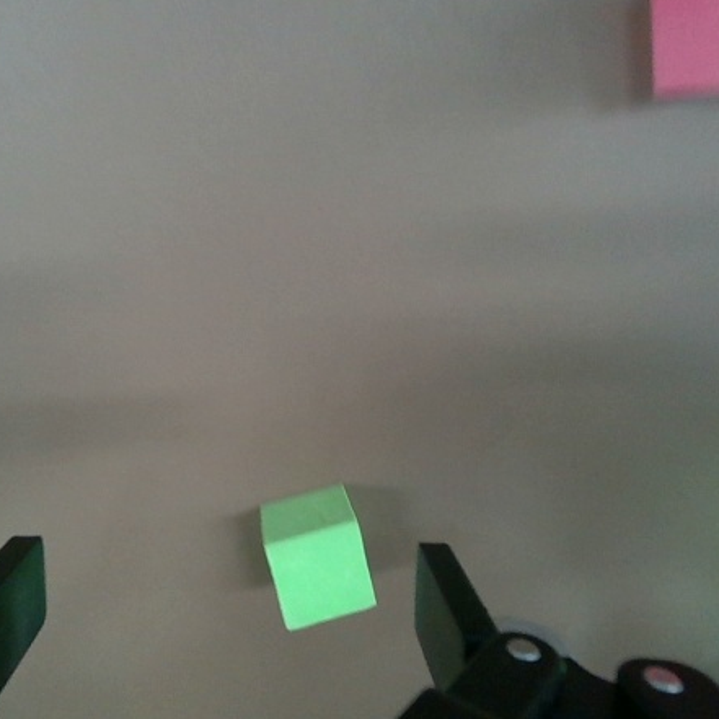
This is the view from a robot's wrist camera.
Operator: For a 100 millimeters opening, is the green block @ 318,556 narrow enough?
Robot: yes
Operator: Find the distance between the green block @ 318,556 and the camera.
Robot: 15.4 inches
